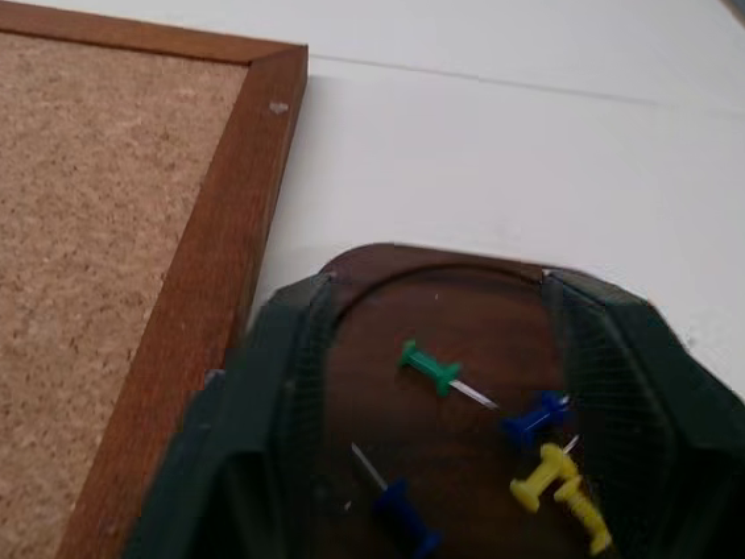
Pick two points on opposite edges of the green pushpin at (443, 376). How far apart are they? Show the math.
Actual size ~ 2.5 cm
Endpoints: (403, 355), (492, 401)
Size in the image = sqrt((492 - 403)**2 + (401 - 355)**2) = 100 px
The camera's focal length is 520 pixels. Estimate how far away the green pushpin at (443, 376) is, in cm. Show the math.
Distance from the camera = focal length * actual size / size in the image = 520 * 2.5 / 100 = 13.0 cm
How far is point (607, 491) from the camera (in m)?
0.073
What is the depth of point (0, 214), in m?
0.135
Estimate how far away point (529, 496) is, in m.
0.119
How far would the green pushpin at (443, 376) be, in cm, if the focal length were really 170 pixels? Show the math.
Distance from the camera = focal length * actual size / size in the image = 170 * 2.5 / 100 = 4.2 cm
